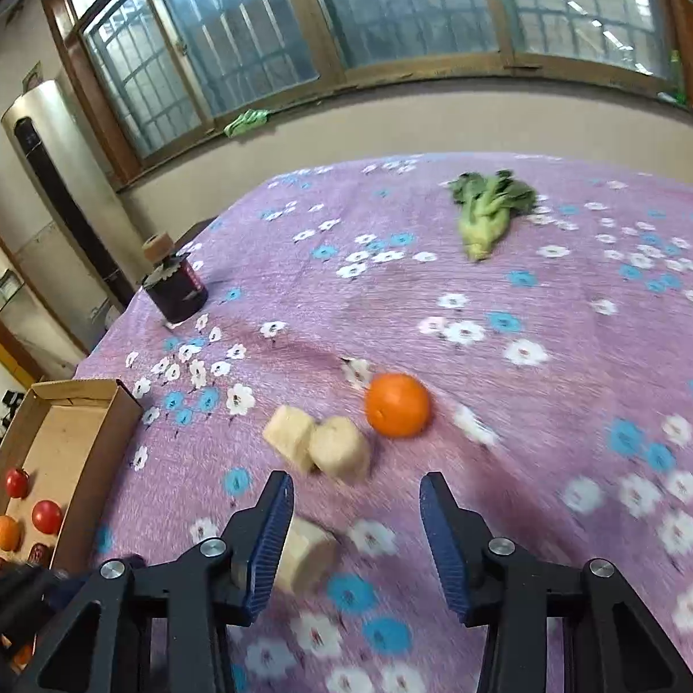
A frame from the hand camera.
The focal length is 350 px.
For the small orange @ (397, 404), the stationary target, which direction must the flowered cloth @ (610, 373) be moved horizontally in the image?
left

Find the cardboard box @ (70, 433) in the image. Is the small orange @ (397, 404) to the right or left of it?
right

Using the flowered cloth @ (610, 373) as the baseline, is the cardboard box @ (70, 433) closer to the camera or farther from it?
farther

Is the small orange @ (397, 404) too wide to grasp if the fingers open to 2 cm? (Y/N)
Y

